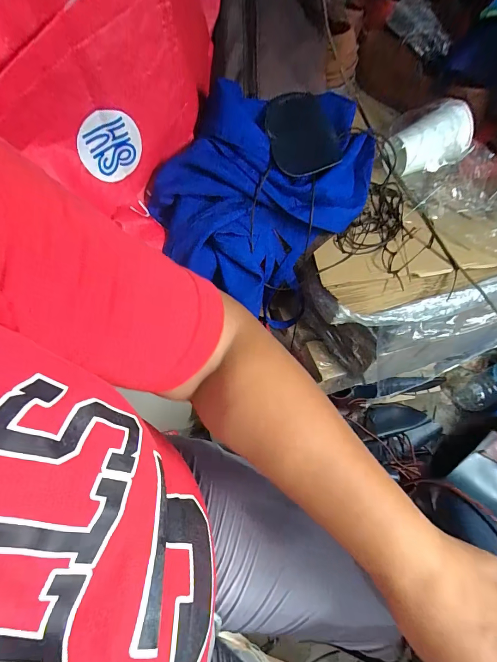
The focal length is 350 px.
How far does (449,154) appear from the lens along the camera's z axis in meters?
0.496

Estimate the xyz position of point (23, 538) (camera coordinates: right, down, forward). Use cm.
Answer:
(-9.9, 9.2, 13.1)

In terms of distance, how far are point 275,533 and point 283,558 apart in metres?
0.021

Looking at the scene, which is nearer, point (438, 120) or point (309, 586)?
point (309, 586)

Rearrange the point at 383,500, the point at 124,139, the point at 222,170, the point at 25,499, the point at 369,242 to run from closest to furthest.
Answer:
the point at 25,499 → the point at 383,500 → the point at 124,139 → the point at 222,170 → the point at 369,242

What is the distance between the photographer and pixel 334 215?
0.437 metres

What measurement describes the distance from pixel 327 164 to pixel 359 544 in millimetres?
396

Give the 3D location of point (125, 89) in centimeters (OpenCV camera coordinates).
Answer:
(-11.3, -20.8, 34.8)

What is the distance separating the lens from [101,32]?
0.305 metres

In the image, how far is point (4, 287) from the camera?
141 mm

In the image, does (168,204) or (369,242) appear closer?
(168,204)

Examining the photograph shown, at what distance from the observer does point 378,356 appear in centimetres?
57.1

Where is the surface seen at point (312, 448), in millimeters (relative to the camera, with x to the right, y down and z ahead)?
(41, 82, 221)

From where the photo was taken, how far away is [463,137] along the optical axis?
49.5cm

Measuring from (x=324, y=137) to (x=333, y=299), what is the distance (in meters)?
0.182

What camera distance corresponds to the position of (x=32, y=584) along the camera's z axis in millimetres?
130

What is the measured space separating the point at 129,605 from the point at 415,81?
2.411 feet

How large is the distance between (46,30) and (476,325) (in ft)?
1.831

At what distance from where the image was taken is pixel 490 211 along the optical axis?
1.628 feet

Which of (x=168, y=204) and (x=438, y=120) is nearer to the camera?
(x=168, y=204)

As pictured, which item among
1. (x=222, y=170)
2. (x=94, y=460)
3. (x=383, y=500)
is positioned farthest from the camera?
(x=222, y=170)

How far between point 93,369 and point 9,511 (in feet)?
0.252

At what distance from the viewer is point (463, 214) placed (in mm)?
505
